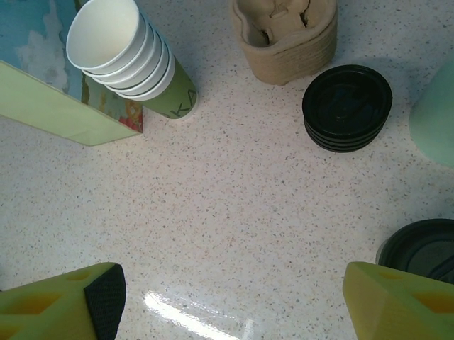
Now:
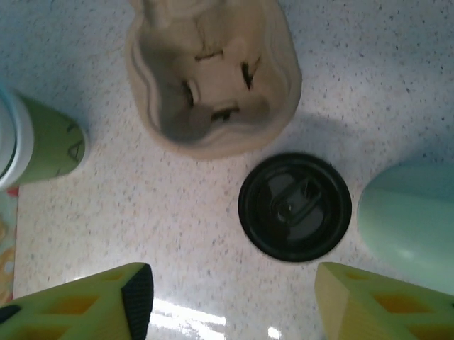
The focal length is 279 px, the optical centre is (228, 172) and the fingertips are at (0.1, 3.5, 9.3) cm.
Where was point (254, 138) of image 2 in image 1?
[306, 34]
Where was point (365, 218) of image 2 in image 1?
[418, 129]
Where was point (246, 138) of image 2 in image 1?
[301, 35]
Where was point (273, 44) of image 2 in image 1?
out of view
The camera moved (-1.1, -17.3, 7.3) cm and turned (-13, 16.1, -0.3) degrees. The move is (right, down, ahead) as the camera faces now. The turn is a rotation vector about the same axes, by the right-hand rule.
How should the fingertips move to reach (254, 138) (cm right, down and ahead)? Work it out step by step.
Match in image 1: (306, 34)
Lens distortion: small
With the camera's turn undone = (306, 34) rotated by (13, -16.1, 0.3) degrees = (232, -48)
Disparity in y = -48 - 138 = -186 px
Pixels from centre = -48 - 172 = -220 px
Depth = (focal length · move down - pixels from centre · move ahead) / disparity = (279 · (-17.3) - (-220) · 7.3) / (-186) = (-4826.7 - (-1606)) / (-186) = -3220.7 / (-186) = 17.3 cm
Right of the camera = (x - centre x) · depth / focal length = (254 - 228) · 17.3 / 279 = 1.6 cm
Down from the camera = (y - centre y) · depth / focal length = (138 - 172) · 17.3 / 279 = -2.1 cm
From the fingertips = (right, down, depth) - fingertips = (1.6, -2.1, 17.3) - (0.1, 3.5, 9.3) = (1.5, -5.6, 8.0) cm
Between the fingers? no
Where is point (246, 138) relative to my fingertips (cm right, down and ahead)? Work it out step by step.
Match in image 1: (301, 35)
Lens distortion: small
With the camera's turn undone = (301, 35) rotated by (13, -16.1, 0.3) degrees = (226, -48)
Disparity in y = -48 - 138 = -186 px
Pixels from centre = -48 - 172 = -220 px
Depth = (focal length · move down - pixels from centre · move ahead) / disparity = (279 · (-17.3) - (-220) · 7.3) / (-186) = (-4826.7 - (-1606)) / (-186) = -3220.7 / (-186) = 17.3 cm
Right of the camera = (x - centre x) · depth / focal length = (246 - 228) · 17.3 / 279 = 1.1 cm
Down from the camera = (y - centre y) · depth / focal length = (138 - 172) · 17.3 / 279 = -2.1 cm
From the fingertips = (right, down, depth) - fingertips = (1.1, -2.1, 17.3) - (0.1, 3.5, 9.3) = (1.0, -5.6, 8.0) cm
Between the fingers? no
